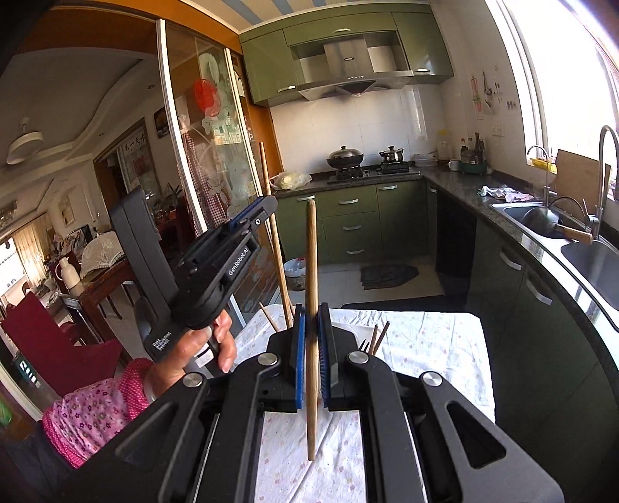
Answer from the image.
From the lens, point (431,112) is about 1.77m away.
In this image, the depth of point (363,254) is roughly 2.02m.
Point (317,92) is at a depth of 1.67m.
Measured from the camera, point (133,104) is 2.08m away.
In terms of distance to the camera, between point (255,91) and point (502,276) the larger belongs to point (255,91).
The distance from the camera to point (312,426) is 0.11m.
A straight line from point (312,426) to point (255,91) would be 2.22m long.
